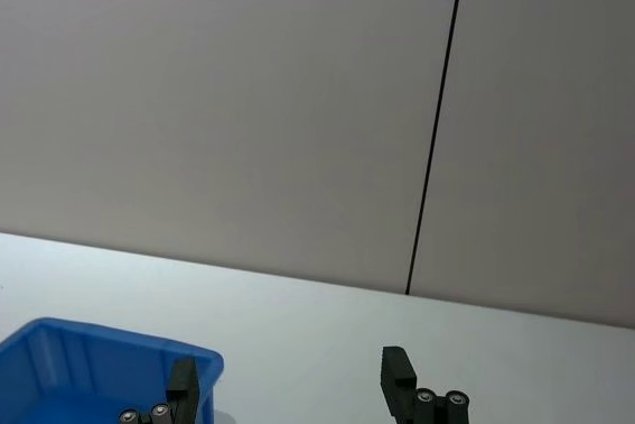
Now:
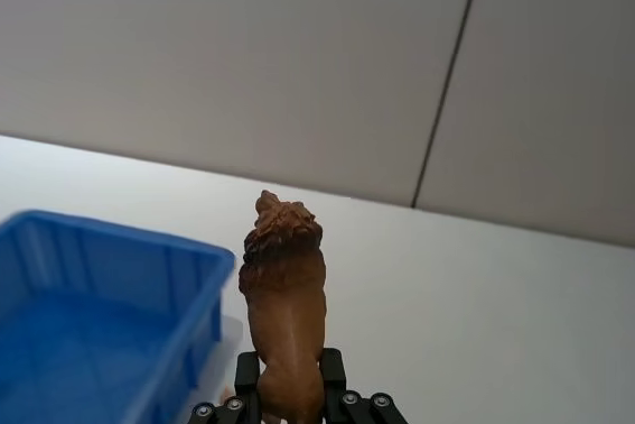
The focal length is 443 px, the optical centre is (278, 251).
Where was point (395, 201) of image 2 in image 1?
[389, 288]
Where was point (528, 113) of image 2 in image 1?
[502, 205]
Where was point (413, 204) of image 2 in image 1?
[407, 291]
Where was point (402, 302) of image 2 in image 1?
hidden
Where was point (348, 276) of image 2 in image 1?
[340, 367]
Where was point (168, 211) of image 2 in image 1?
[172, 307]
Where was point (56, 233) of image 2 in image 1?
[64, 339]
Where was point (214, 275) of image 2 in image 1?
[206, 375]
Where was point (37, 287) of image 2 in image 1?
[46, 389]
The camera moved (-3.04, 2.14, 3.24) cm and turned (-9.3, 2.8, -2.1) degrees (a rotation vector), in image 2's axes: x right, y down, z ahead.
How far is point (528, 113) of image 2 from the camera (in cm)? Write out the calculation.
In image 1: (502, 205)
Lens distortion: small
Without the rotation = (502, 205) rotated by (9.3, -2.8, 2.1) degrees = (484, 140)
Disparity in x = 484 − 528 = -44 px
Pixels from centre = 484 − 278 = 206 px
Depth = (focal length × move right − pixels from centre × move ahead) / disparity = (443 × (-3.04) − 206 × 3.24) / (-44) = (-1346.72 − 667.44) / (-44) = -2014.16 / (-44) = 45.8 cm
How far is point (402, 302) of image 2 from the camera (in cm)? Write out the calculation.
In image 1: hidden, so can't triangulate
Estimated depth ≈ 40.3 cm
